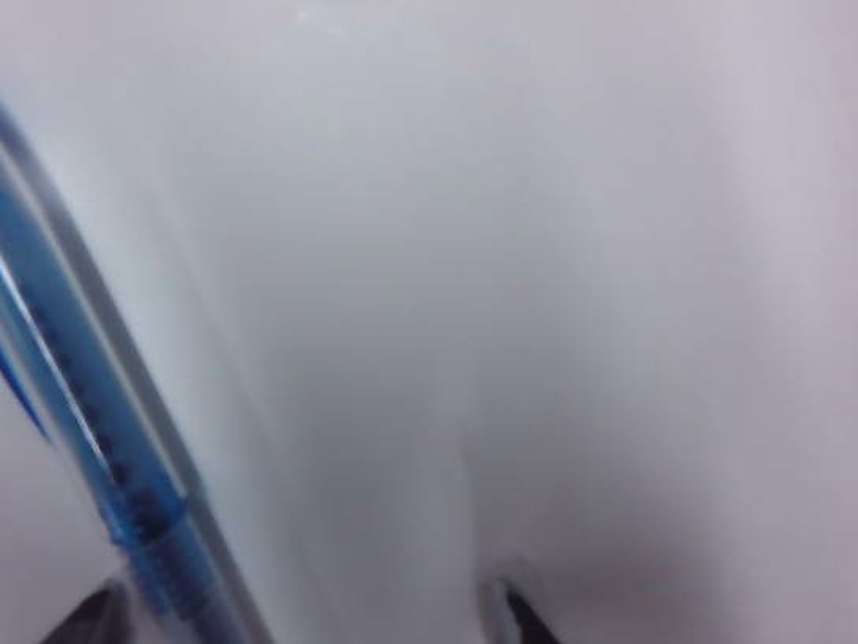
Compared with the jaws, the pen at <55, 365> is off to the left.
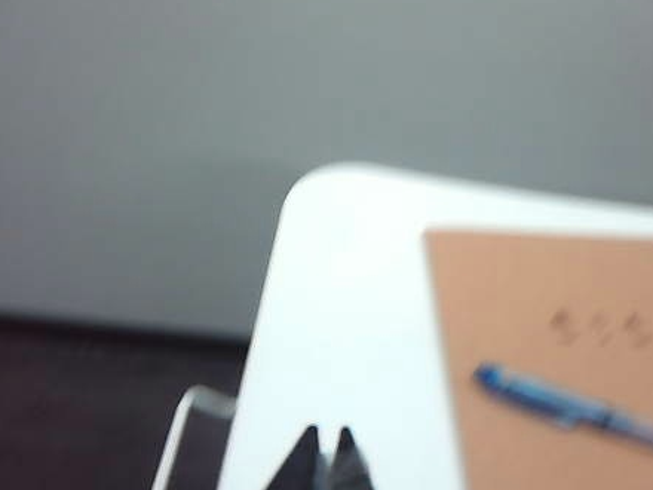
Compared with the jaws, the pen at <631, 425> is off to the right.
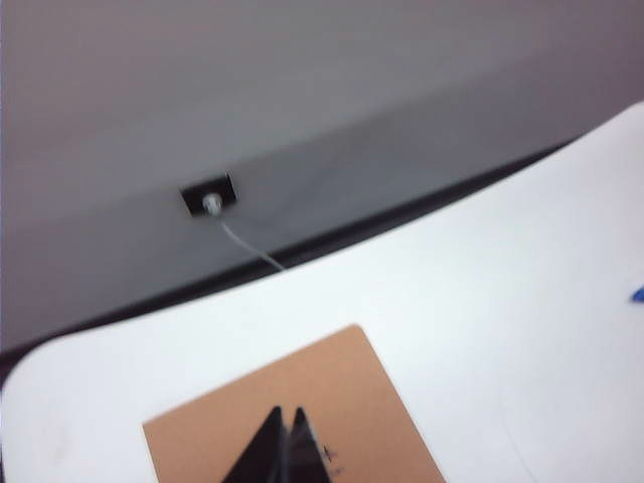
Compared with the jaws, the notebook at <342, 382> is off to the right.
